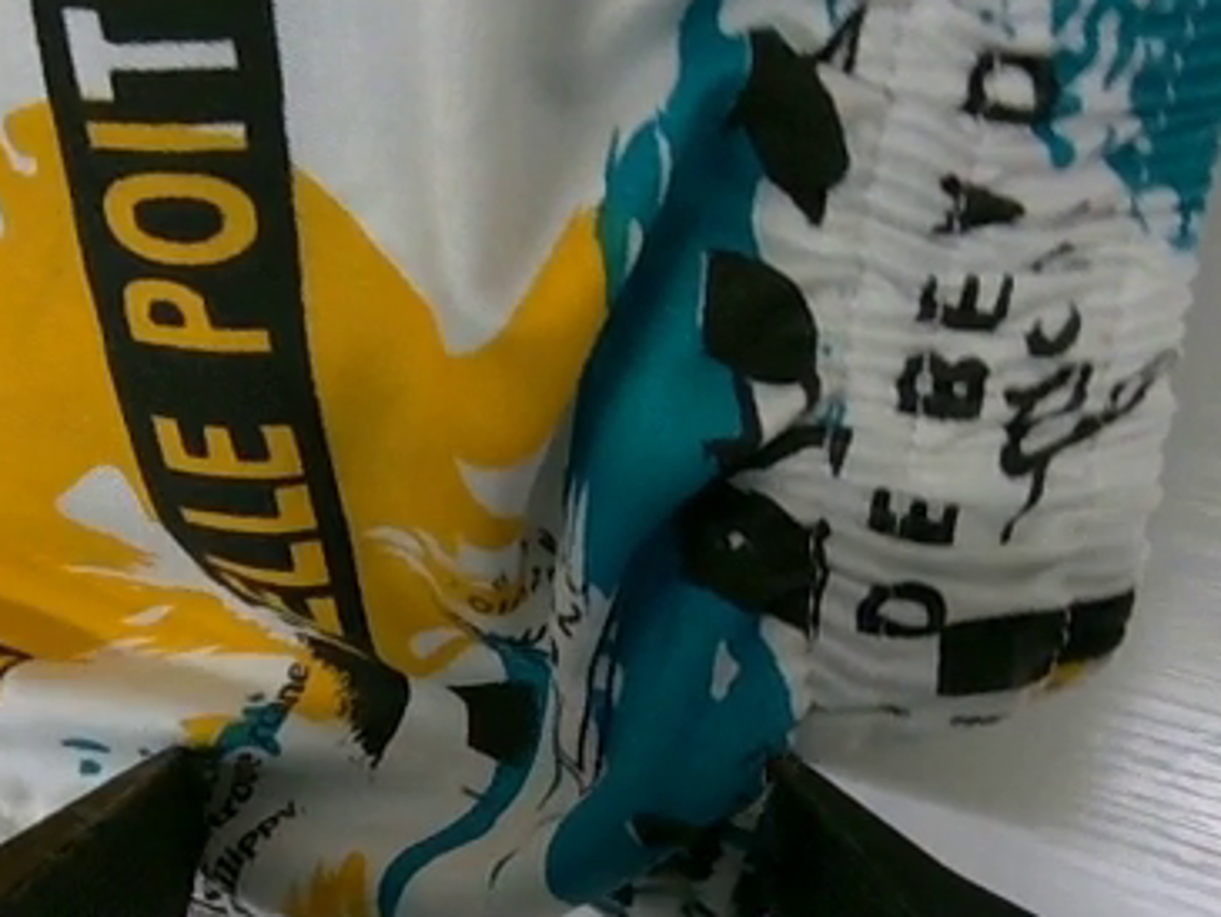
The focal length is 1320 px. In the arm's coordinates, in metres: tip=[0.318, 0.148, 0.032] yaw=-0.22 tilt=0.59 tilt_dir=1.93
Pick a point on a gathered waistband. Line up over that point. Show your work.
Gathered waistband: pixel (1001, 326)
Going straight down, the gripper lands at: (476, 784)
Error right in the picture ≈ 0.051 m
Error up in the picture ≈ 0.056 m
Picture right, in the arm's axes = (cos(yaw), sin(yaw)) = (cos(-0.22), sin(-0.22)) = (0.976, -0.218)
Picture up, in the arm's axes = (-sin(yaw), cos(yaw)) = (0.218, 0.976)
Move = error right × picture right + error up × picture up = 0.051 × (0.976, -0.218) + 0.056 × (0.218, 0.976) = (0.062, 0.044) m
Goal = tip + move = (0.318, 0.148) + (0.062, 0.044) = (0.380, 0.192) m
Distance to move = √(0.062² + 0.044²) = 0.076 m
Lined up before the move (within 0.02 m)? 0.076 ≥ 0.02, so no
